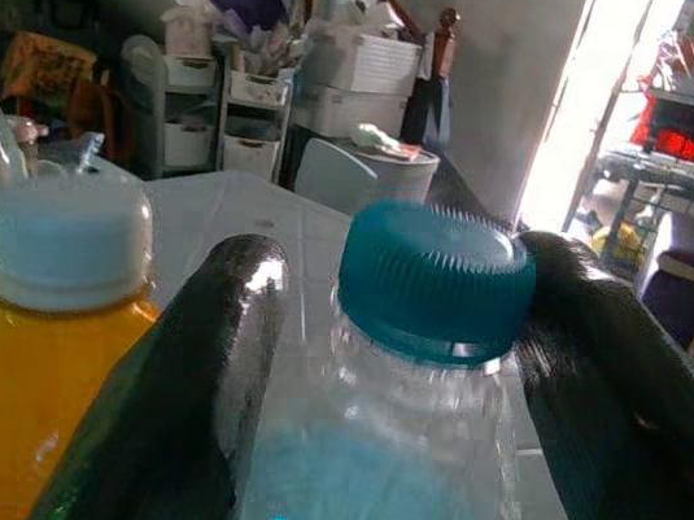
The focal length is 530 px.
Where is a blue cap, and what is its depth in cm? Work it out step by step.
Position in the image: (435, 278)
Edge pixels: (341, 258), (527, 313)
Span in the image = √((527 - 341)² + (313 - 258)²) = 194 px
Real span ≈ 3.0 cm
Depth = focal length × real span / span in the image = 530 × 3.0 / 194 = 8.2 cm
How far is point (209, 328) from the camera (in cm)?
6.7
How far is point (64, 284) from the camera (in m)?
0.095
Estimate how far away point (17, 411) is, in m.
0.101
